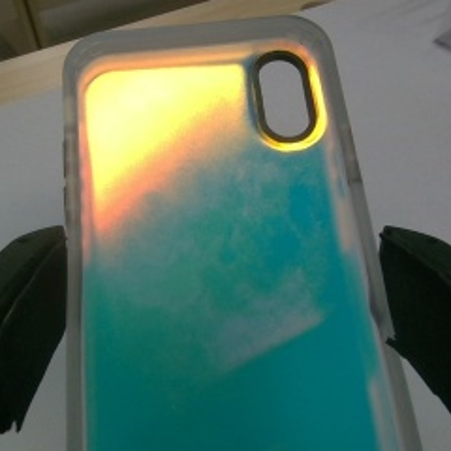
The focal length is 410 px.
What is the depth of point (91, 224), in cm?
8.8
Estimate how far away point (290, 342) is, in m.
0.082
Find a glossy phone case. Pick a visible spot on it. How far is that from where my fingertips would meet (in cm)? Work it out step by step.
Where the fingertips would meet: pixel (217, 253), depth ≈ 11.4 cm
Glossy phone case: pixel (226, 282), depth ≈ 8.5 cm
Ahead = object depth − fingertip depth = 8.5 − 11.4 = -2.9 cm
Right of the fingertips ≈ -0.1 cm
Down from the fingertips ≈ 0.4 cm
Straight-line distance = √(ahead² + right² + down²) = √((-2.9)² + (-0.1)² + 0.4²) = 2.9 cm
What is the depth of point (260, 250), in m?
0.086
